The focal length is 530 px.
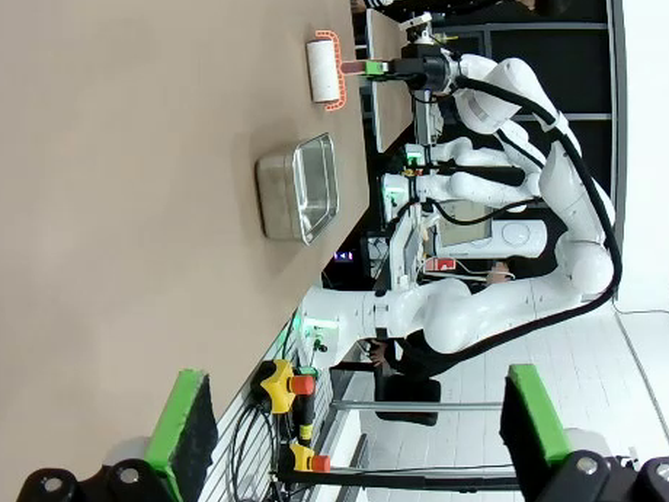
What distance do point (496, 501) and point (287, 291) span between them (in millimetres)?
2356

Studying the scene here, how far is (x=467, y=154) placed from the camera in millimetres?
2819

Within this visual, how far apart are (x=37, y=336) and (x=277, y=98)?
19.94 inches

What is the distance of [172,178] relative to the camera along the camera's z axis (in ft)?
1.522

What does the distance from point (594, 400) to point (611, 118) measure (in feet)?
7.687

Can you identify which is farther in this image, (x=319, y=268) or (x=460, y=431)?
(x=460, y=431)

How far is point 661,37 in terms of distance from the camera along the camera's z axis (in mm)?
3358

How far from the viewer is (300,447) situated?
3.491 ft

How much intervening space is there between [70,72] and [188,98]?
6.55 inches

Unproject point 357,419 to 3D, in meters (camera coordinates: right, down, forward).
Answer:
(0.064, 0.495, 1.500)

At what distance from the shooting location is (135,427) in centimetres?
39.4

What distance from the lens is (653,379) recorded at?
3162 mm

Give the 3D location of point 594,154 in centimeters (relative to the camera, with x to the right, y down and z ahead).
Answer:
(225.8, -82.6, 417.5)

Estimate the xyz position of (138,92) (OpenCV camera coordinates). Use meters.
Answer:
(-0.164, -0.131, 0.408)

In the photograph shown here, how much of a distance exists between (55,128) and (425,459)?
3.033 meters

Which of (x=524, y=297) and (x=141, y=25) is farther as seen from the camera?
(x=524, y=297)

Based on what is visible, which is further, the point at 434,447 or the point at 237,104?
the point at 434,447

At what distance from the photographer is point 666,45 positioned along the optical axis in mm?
3361

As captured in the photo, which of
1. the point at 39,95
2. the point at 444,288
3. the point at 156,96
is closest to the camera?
the point at 39,95

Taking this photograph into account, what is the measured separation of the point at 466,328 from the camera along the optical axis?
1.060 meters

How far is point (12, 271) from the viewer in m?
0.282

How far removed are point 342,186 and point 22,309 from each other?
2.635 feet

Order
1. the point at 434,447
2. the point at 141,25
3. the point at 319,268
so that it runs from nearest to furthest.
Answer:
the point at 141,25 → the point at 319,268 → the point at 434,447
